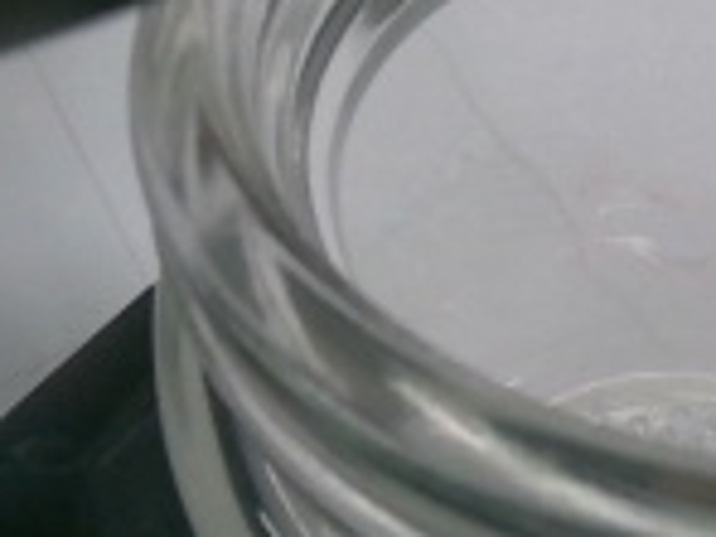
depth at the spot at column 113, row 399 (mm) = 77
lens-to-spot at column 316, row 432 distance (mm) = 72
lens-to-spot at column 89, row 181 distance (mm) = 312
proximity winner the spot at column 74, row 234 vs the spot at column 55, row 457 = spot at column 55, row 457
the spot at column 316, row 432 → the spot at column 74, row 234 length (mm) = 239
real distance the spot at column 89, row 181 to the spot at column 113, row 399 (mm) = 244
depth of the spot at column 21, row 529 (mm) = 72
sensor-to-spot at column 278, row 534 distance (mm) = 77
